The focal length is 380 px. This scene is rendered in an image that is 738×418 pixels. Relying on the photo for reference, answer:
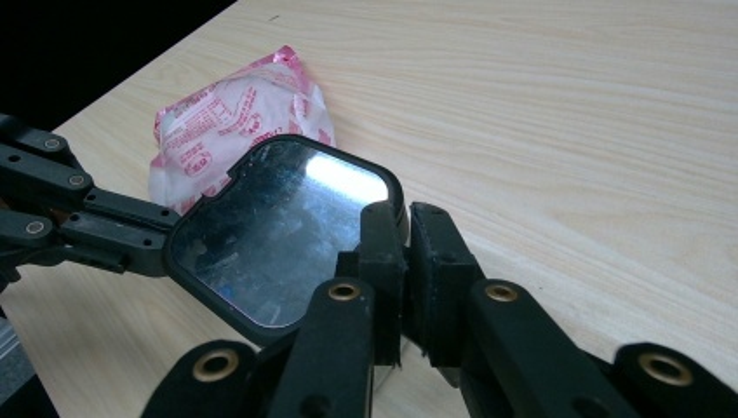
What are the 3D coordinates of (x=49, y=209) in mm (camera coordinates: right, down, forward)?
(-131, 1, 155)

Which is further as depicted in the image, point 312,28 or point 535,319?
point 312,28

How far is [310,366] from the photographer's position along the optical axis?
53 millimetres

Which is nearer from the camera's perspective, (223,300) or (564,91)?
(223,300)

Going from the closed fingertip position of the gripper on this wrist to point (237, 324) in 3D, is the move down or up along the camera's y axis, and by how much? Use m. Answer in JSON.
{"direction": "down", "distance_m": 0.024}

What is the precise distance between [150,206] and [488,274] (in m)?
0.163

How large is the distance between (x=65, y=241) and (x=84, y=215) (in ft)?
0.040

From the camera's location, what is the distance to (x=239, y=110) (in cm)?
26.9

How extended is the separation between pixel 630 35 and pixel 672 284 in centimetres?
21.1

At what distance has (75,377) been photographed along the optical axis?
0.729 ft

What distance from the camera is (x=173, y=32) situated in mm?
842

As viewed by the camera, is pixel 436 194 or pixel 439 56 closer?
pixel 436 194

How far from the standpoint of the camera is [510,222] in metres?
0.214

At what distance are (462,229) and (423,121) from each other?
0.334ft

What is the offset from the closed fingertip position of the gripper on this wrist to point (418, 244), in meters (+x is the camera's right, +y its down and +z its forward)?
(0.003, 0.002, -0.023)

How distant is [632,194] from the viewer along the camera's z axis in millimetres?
206

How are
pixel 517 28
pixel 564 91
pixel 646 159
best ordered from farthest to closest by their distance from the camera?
pixel 517 28
pixel 564 91
pixel 646 159

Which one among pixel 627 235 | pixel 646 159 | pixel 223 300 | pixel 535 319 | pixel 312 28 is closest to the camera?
pixel 535 319

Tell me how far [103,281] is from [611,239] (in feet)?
1.055

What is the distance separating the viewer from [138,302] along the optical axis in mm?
245

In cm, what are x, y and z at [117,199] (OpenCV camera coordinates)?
(-10.3, -0.4, 15.4)

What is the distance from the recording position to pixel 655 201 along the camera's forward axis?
0.660ft

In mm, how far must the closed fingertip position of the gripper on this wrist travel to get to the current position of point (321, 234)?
24

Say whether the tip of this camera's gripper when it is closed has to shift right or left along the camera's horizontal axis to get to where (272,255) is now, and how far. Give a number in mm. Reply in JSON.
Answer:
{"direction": "left", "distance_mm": 38}

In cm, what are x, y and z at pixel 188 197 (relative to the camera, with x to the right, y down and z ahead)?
(-10.8, -0.7, 22.7)

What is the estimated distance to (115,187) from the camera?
0.328 metres

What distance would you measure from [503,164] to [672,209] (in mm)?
90
